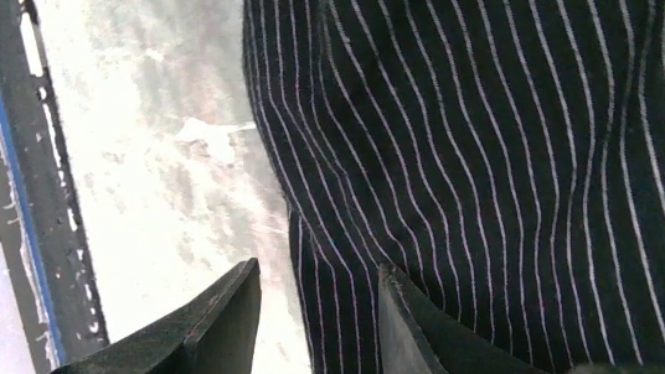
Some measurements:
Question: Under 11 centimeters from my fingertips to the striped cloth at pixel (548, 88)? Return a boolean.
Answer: True

